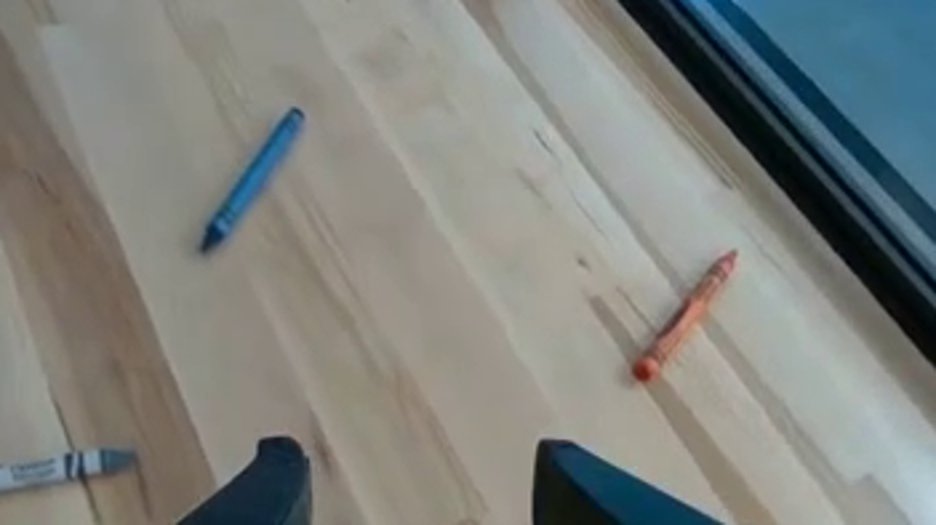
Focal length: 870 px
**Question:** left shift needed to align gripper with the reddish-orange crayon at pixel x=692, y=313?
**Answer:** No

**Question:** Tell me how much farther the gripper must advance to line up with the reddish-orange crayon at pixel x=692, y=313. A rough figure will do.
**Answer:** 26cm

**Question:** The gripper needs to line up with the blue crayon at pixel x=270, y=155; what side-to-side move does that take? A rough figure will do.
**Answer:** Left 5cm

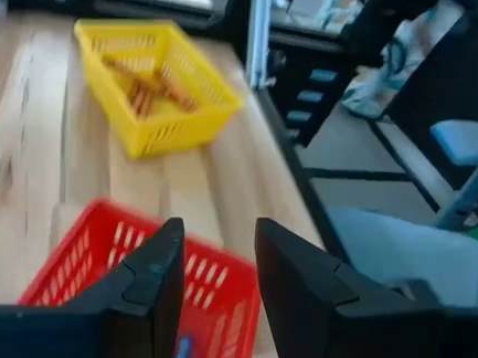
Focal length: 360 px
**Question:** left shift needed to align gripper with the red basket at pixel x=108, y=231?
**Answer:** Yes

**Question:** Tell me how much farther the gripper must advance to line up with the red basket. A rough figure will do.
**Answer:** 10cm

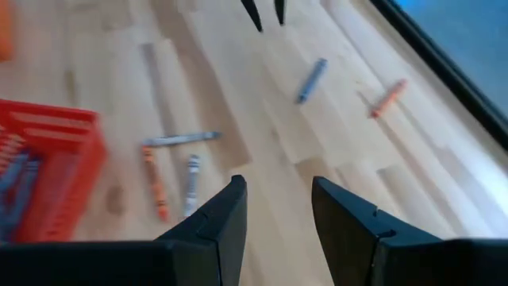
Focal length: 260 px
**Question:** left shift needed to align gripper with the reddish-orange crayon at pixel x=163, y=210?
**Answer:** Yes

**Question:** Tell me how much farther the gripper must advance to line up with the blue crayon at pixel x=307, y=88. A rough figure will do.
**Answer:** 27cm

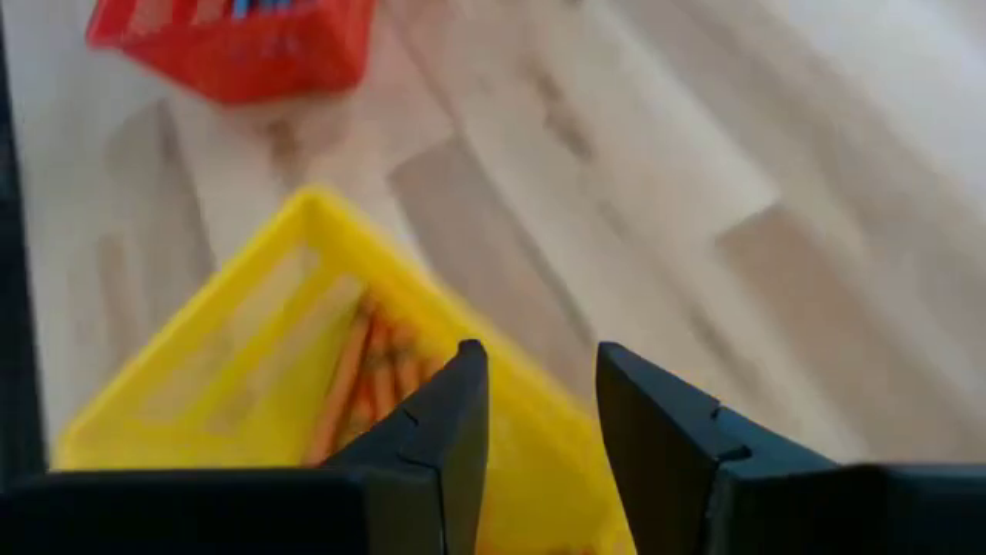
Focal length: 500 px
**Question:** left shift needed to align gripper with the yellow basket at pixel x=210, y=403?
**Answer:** Yes

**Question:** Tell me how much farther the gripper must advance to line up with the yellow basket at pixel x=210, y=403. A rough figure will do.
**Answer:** 5cm

